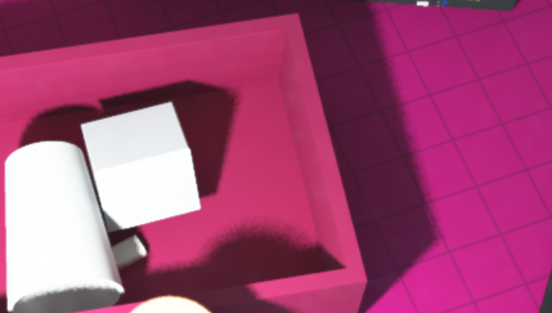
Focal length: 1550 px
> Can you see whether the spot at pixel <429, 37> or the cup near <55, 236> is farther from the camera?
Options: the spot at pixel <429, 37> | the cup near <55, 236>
the spot at pixel <429, 37>
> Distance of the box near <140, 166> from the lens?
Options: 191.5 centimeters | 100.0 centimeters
100.0 centimeters
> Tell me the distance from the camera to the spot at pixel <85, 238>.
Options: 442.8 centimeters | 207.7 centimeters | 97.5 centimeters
97.5 centimeters
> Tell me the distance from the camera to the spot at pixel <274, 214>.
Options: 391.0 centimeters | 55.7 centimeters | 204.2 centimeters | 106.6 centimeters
106.6 centimeters
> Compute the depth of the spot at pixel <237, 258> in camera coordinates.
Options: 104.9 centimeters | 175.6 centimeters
104.9 centimeters
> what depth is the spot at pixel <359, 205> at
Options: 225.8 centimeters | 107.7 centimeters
107.7 centimeters
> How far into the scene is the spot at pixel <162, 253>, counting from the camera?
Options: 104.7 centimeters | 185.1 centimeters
104.7 centimeters
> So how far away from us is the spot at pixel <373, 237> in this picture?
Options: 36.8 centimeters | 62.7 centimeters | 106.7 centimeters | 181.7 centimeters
106.7 centimeters
